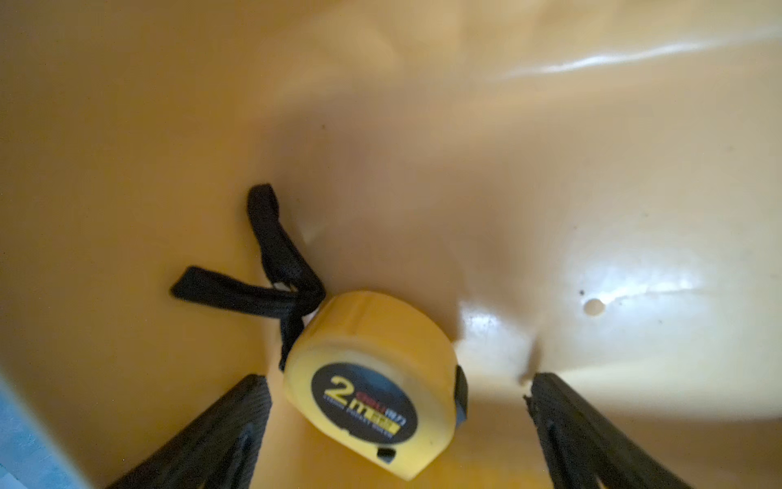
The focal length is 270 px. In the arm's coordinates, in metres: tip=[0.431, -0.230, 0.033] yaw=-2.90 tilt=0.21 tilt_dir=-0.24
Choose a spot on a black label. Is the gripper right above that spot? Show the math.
Black label: at (359, 399)
Where the gripper would land: (393, 393)
Error right in the image ~ -0.010 m
Error up in the image ~ 0.004 m
Image right, in the arm's axes = (cos(yaw), sin(yaw)) = (cos(-2.90), sin(-2.90)) = (-0.971, -0.239)
Image up, in the arm's axes = (-sin(yaw), cos(yaw)) = (0.239, -0.971)
Move = error right * image right + error up * image up = -0.010 * (-0.971, -0.239) + 0.004 * (0.239, -0.971) = (0.011, -0.001) m
Goal = tip + move = (0.431, -0.230) + (0.011, -0.001) = (0.442, -0.231) m
Length of the move = sqrt(0.011**2 + (-0.001)**2) = 0.011 m
Lined up (within 0.02 m)? 0.011 < 0.02, so yes
